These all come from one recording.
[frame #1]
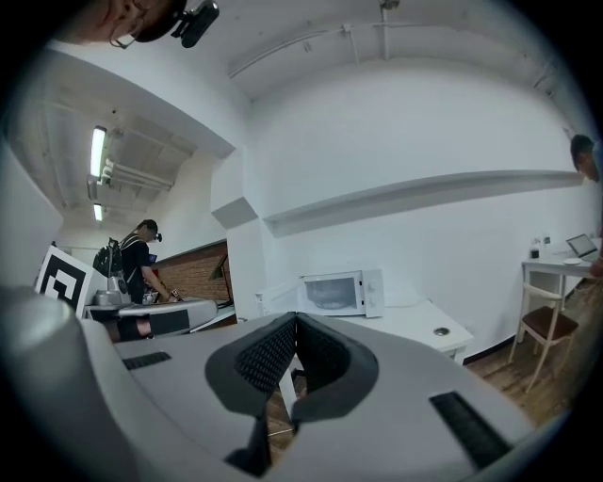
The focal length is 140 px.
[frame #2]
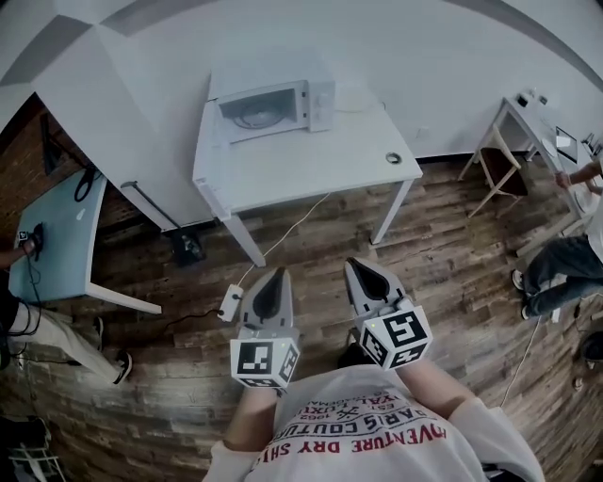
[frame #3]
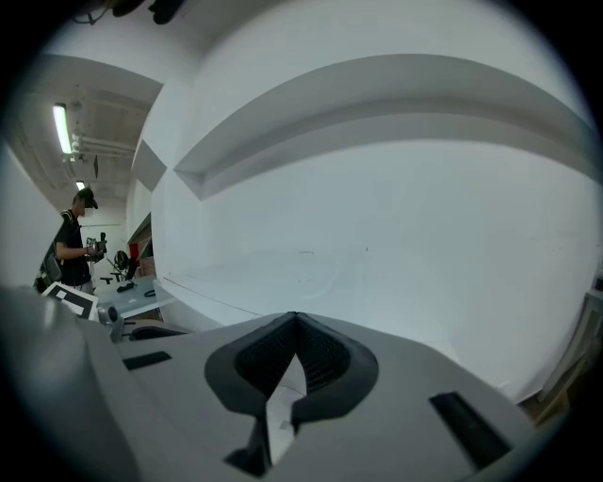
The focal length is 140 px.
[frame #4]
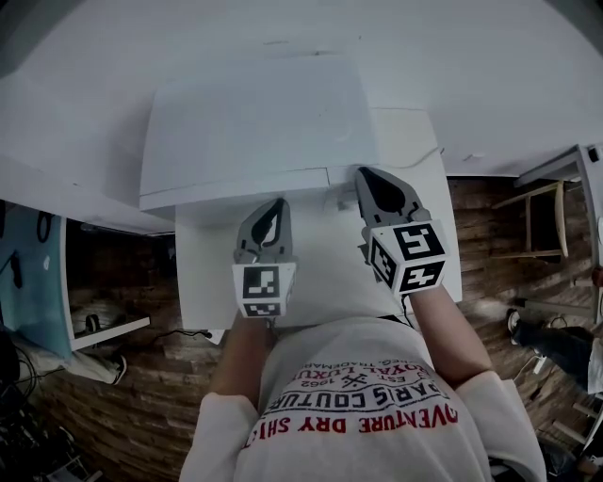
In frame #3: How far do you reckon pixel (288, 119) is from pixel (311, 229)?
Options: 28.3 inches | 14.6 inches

14.6 inches

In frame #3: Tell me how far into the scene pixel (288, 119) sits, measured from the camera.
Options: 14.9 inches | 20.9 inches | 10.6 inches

14.9 inches

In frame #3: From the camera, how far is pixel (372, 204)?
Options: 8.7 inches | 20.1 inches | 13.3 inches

13.3 inches

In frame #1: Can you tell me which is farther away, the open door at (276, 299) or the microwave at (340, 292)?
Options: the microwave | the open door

the microwave

